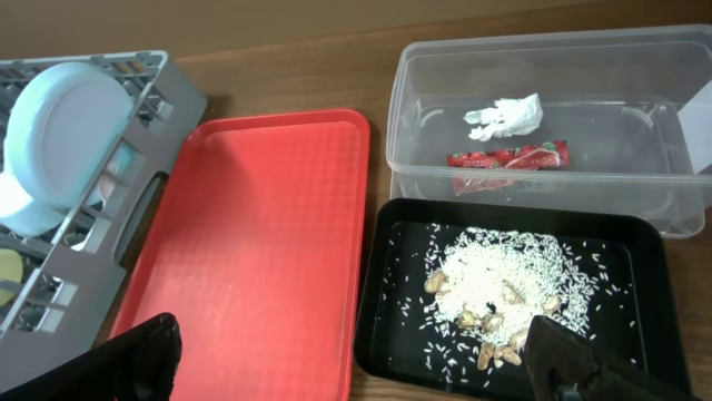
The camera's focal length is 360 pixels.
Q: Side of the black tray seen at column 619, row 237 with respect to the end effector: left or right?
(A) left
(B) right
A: B
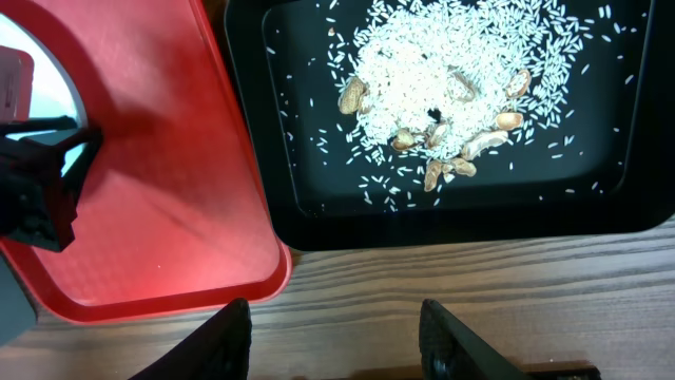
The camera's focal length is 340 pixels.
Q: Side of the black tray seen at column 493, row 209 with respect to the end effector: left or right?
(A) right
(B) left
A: A
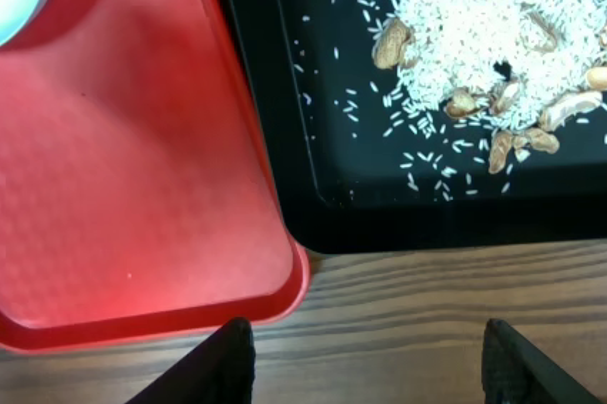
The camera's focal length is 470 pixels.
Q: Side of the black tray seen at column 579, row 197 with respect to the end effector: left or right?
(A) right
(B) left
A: A
